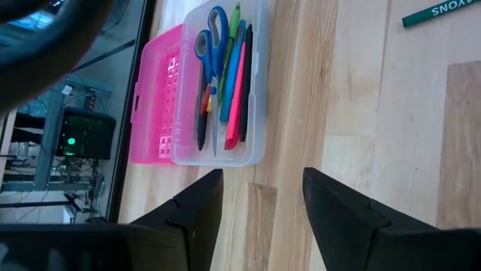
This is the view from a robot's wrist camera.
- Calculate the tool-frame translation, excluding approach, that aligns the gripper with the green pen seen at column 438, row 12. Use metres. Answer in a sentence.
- The sideways and vertical offset from the gripper's axis to the green pen seen at column 438, row 12 is 0.14 metres right and 0.08 metres up.
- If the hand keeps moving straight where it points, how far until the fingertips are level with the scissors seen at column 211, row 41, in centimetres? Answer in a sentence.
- The forward distance from the fingertips along the gripper's axis to the scissors seen at column 211, row 41 is 24 centimetres.
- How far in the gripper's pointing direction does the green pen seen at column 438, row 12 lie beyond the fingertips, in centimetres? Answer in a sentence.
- The along-axis distance from the fingertips to the green pen seen at column 438, row 12 works out to 11 centimetres.
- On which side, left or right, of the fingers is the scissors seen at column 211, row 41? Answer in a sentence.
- For alignment with the scissors seen at column 211, row 41, the direction of travel is left.
